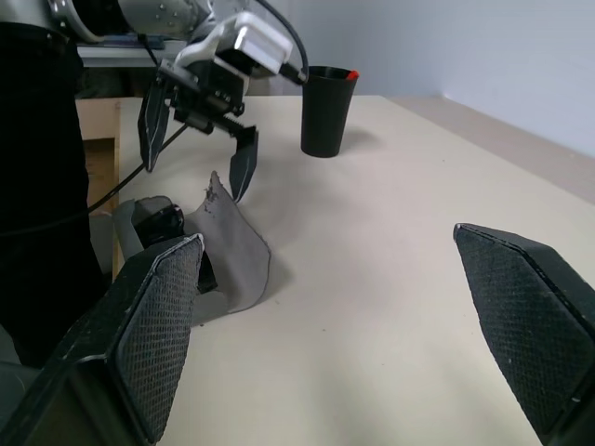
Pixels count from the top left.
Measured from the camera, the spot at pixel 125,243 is 0.295 meters away.
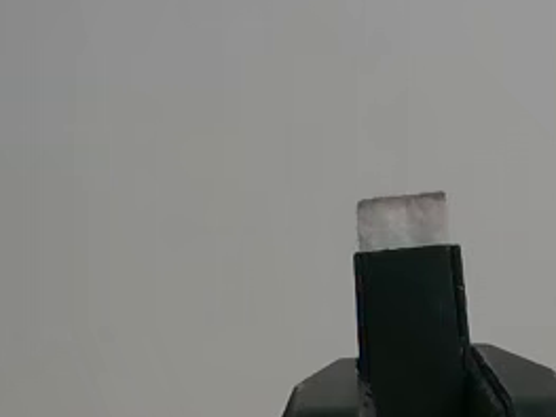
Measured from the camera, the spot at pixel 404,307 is 0.097 meters away.
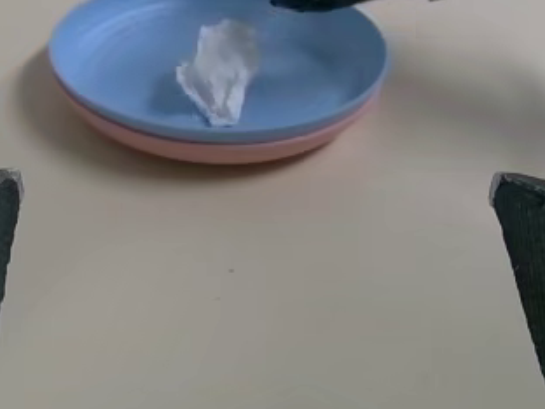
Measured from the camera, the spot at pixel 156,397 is 0.244 meters away.
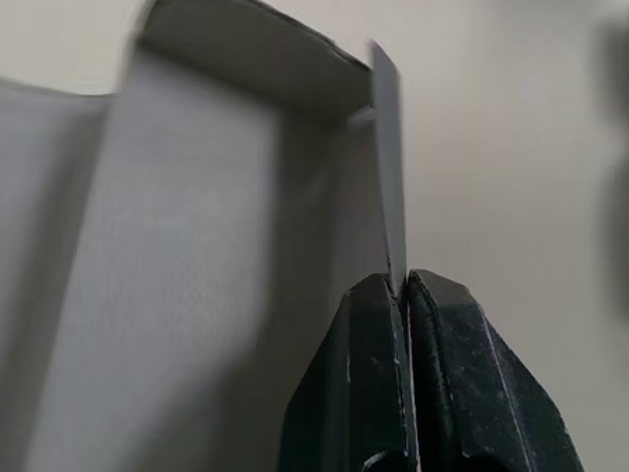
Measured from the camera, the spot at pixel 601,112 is 0.194 meters away.
